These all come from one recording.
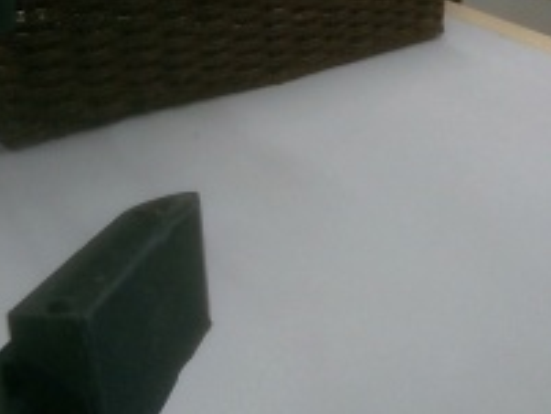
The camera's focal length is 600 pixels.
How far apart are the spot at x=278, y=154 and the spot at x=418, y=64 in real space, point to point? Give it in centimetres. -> About 18.2 cm, straight-line.
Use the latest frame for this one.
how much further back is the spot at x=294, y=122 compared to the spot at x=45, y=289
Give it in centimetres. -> Around 33.7 cm, I think.
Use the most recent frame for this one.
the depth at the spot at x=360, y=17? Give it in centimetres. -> Close to 47.3 cm.
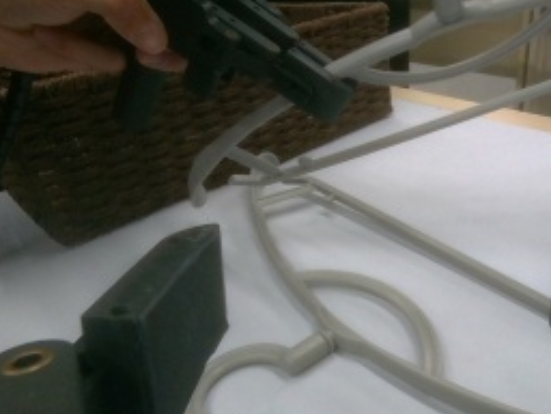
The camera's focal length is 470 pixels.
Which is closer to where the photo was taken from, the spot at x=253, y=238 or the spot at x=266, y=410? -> The spot at x=266, y=410 is closest.
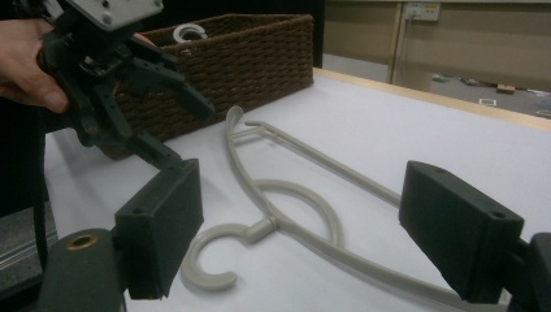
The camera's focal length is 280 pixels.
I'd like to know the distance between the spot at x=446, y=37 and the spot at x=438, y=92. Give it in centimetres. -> Close to 77.2 cm.
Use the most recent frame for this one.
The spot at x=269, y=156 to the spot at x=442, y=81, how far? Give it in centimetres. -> It comes to 240.0 cm.
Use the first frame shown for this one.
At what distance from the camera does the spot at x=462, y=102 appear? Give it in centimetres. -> It's 42.6 cm away.
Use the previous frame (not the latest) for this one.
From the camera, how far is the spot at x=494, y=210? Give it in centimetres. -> 34.0 cm.
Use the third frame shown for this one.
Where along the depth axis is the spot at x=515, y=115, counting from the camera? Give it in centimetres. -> The spot at x=515, y=115 sits about 44.3 cm away.
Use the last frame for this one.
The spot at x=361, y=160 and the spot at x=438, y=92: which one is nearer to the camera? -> The spot at x=361, y=160 is the nearer one.
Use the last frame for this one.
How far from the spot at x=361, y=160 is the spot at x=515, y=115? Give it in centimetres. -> Somewhere around 30.9 cm.
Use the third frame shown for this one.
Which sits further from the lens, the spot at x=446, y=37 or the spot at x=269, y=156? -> The spot at x=446, y=37 sits farther back.
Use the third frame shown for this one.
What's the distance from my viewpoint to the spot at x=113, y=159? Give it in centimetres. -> Approximately 37.0 cm.
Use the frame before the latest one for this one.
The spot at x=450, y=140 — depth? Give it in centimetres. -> Its depth is about 46.2 cm.
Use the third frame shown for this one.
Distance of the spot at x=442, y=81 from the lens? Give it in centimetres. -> About 224.5 cm from the camera.
